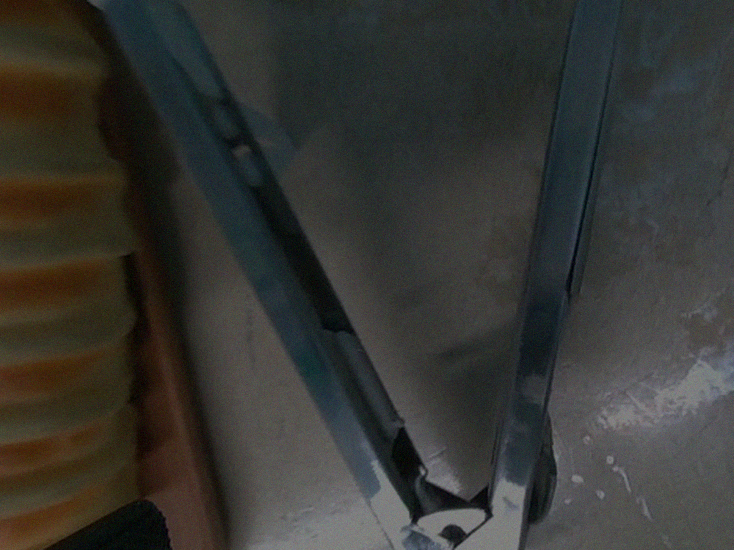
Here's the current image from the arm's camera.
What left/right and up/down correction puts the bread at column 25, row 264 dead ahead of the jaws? Left 8.2 cm, up 3.0 cm.
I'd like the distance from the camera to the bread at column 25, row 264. 11.3 cm.
